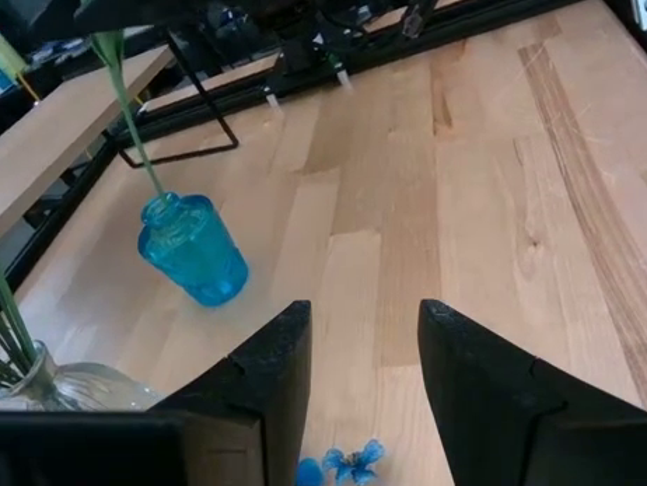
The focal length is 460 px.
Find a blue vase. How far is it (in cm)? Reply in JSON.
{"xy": [188, 245], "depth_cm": 35.1}
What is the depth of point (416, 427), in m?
0.260
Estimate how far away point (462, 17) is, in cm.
55.8
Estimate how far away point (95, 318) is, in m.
0.463
